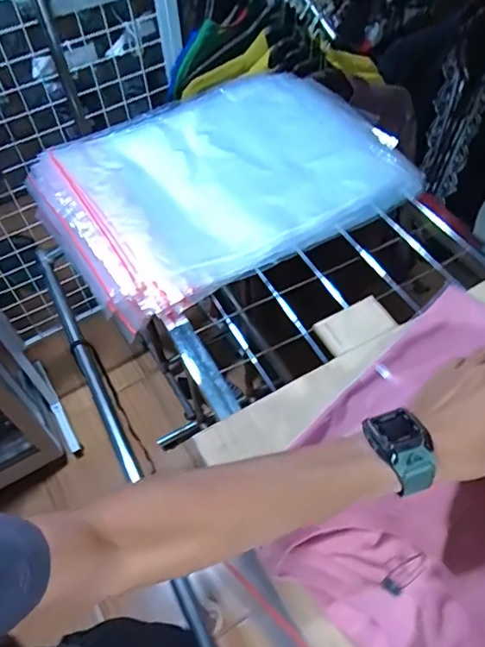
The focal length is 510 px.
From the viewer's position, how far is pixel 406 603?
0.39 metres

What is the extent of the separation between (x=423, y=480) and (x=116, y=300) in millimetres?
381

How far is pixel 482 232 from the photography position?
1.70 m

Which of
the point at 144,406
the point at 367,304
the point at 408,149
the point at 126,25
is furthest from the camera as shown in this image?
the point at 144,406

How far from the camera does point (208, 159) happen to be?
72.4 cm

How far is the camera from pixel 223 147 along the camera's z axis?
2.417 ft

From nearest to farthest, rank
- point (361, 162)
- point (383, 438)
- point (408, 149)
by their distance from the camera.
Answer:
point (383, 438), point (361, 162), point (408, 149)

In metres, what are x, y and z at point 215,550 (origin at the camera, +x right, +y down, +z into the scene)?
(-0.020, 0.167, 0.372)

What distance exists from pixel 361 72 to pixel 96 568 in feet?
3.13

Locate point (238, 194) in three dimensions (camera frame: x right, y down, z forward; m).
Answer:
(-0.005, -0.173, 0.680)

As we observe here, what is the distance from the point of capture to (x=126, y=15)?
92.2 cm

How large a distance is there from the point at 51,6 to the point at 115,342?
3.336ft

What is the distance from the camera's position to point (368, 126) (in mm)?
800

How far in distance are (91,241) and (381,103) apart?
0.63 m

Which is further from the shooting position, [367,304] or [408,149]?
[408,149]

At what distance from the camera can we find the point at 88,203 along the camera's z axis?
2.082ft

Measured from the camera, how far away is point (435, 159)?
126.4 cm

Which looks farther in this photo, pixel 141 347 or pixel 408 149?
pixel 141 347

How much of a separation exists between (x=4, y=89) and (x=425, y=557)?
97.1 centimetres

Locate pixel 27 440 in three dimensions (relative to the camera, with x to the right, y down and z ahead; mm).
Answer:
(-608, 330, 1432)

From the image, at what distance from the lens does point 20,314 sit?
1.30 meters

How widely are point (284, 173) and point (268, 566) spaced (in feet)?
1.63

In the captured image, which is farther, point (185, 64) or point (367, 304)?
point (185, 64)
